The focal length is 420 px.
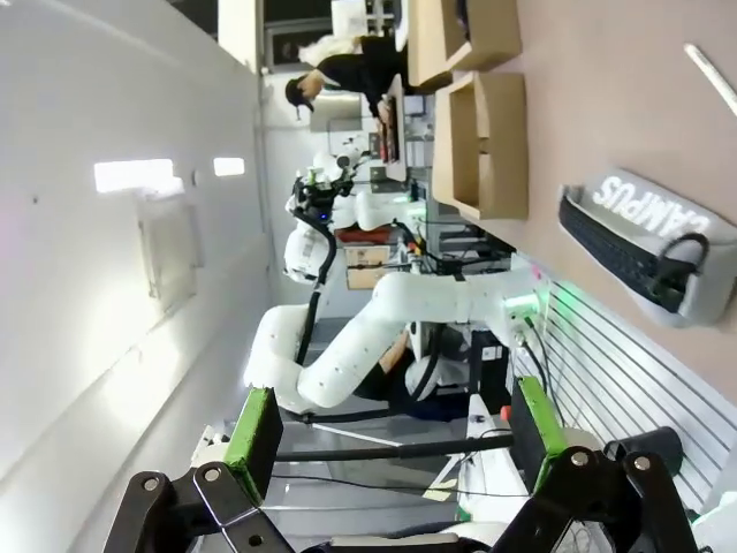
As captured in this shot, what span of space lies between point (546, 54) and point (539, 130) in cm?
11.9

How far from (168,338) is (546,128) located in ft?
10.216

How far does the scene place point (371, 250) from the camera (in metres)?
3.506

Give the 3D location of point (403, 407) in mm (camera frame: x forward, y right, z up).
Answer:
(3176, 271, -957)

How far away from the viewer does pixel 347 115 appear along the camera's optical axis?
5791 mm

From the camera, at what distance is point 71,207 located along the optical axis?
1.953m

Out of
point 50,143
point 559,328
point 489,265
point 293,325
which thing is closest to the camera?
point 559,328

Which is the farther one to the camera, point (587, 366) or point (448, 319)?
point (448, 319)

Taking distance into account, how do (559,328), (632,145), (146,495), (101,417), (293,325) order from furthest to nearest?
(101,417) > (293,325) > (559,328) > (632,145) > (146,495)

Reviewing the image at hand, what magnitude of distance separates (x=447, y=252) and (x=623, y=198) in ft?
7.780

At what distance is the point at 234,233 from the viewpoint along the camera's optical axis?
4.728 metres

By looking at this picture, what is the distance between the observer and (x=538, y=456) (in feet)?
0.330

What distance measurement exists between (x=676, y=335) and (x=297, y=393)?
82.2cm

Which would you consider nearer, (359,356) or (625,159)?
(625,159)

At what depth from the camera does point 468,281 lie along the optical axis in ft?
3.137

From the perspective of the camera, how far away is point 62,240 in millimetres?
1866

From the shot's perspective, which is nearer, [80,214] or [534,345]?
[534,345]

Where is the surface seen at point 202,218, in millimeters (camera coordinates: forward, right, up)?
(3877, -1642, 652)

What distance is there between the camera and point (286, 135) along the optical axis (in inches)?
225.86

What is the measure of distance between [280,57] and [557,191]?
541.8 centimetres

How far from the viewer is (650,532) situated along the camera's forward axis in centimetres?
6.5

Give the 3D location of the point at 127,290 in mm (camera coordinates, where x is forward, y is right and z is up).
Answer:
(2495, -1620, -42)

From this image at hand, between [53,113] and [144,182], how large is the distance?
1.075 m
